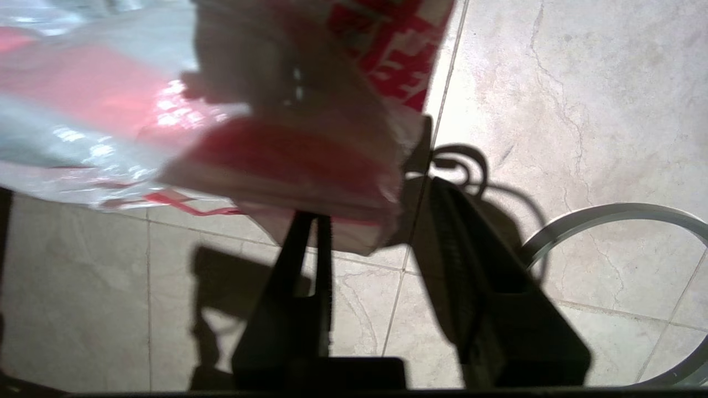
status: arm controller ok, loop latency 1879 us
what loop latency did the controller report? The reported loop latency is 1879 us.
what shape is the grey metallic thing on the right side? Round, like a ring
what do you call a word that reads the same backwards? A palindrome
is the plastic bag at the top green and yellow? No, it's red and white
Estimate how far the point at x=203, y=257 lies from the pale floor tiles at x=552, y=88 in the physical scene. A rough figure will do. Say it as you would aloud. Forty-two centimetres.
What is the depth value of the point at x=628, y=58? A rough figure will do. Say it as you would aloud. Thirty-three centimetres.
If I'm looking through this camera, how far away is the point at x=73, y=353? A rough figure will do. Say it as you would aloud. Forty-nine centimetres.
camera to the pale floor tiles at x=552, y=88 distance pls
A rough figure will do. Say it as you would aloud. Thirty-four centimetres.
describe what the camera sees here Black gripper fingers reach toward a red and white plastic bag over a pale tiled floor, with part of a grey ring at the right and dark shadows below.
